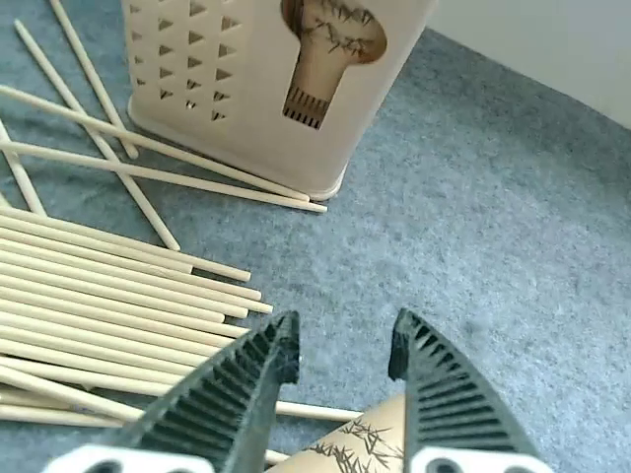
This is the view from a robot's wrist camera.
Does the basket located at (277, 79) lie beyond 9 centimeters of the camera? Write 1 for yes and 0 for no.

1

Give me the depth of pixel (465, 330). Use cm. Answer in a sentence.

Seen from the camera, pixel (465, 330) lies at a depth of 27.8 centimeters.

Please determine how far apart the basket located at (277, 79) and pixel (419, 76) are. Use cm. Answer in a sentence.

The actual distance between the basket located at (277, 79) and pixel (419, 76) is close to 21.3 centimeters.

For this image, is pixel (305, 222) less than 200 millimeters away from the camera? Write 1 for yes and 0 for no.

0

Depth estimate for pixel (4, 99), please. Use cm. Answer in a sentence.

Pixel (4, 99) sits 25.6 centimeters from the camera.

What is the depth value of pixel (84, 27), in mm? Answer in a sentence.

From the lens, pixel (84, 27) is about 303 millimeters away.

